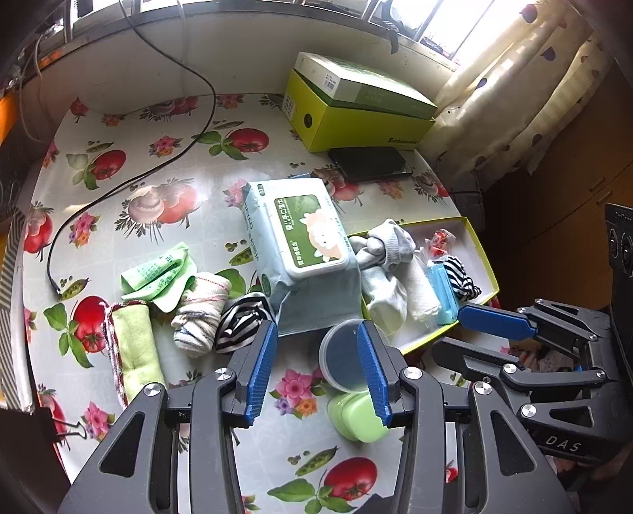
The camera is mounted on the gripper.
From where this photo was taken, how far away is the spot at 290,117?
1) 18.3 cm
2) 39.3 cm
2

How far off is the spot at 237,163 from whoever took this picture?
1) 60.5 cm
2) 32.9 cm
2

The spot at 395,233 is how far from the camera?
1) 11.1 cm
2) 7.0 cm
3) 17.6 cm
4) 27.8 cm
4

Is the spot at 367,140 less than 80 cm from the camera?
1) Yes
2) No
1

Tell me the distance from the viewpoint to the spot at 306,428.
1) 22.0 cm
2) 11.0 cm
1

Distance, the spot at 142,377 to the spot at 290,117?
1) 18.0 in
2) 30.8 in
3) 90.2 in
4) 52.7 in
1

